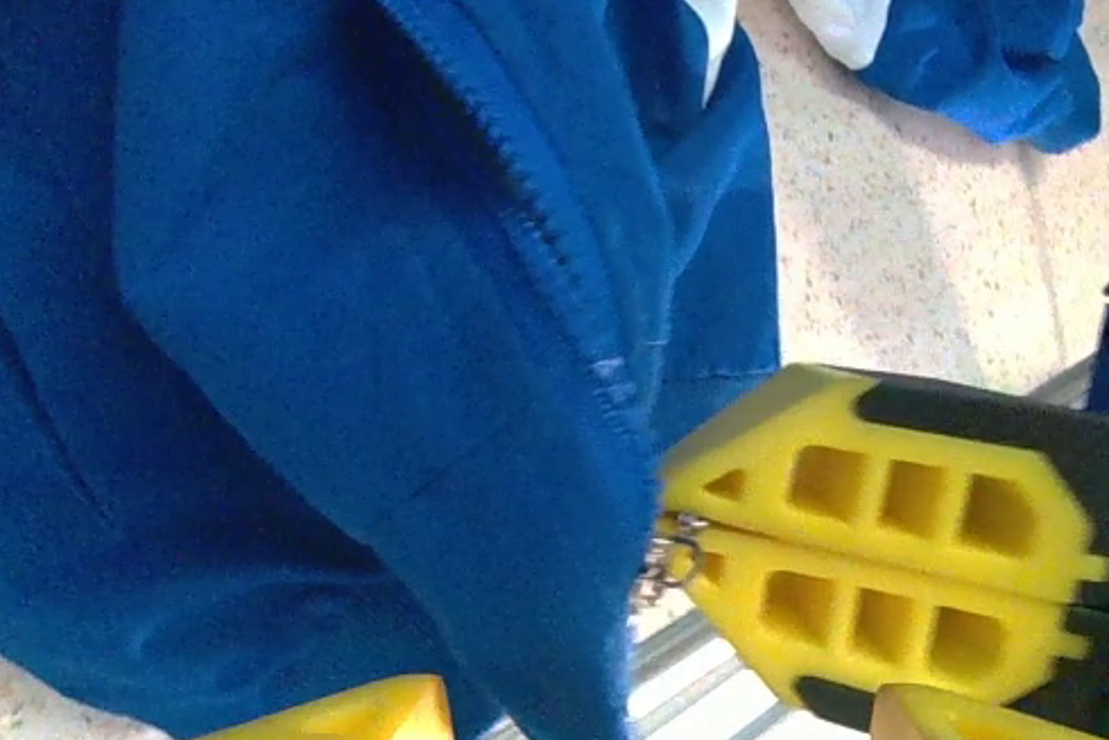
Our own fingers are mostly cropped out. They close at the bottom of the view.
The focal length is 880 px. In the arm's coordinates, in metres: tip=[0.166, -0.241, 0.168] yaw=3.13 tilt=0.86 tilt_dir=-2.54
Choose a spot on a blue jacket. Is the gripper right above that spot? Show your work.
Blue jacket: at (268, 322)
Going straight down, the gripper lands at: (487, 659)
Error right in the picture ≈ -0.015 m
Error up in the picture ≈ 0.047 m
Picture right, in the arm's axes = (cos(yaw), sin(yaw)) = (cos(3.13), sin(3.13)) = (-1.000, 0.012)
Picture up, in the arm's axes = (-sin(yaw), cos(yaw)) = (-0.012, -1.000)
Move = error right × picture right + error up × picture up = -0.015 × (-1.000, 0.012) + 0.047 × (-0.012, -1.000) = (0.014, -0.047) m
Goal = tip + move = (0.166, -0.241) + (0.014, -0.047) = (0.180, -0.288) m
Length of the move = √(0.014² + (-0.047)²) = 0.049 m
Lined up (within 0.02 m)? 0.049 ≥ 0.02, so no
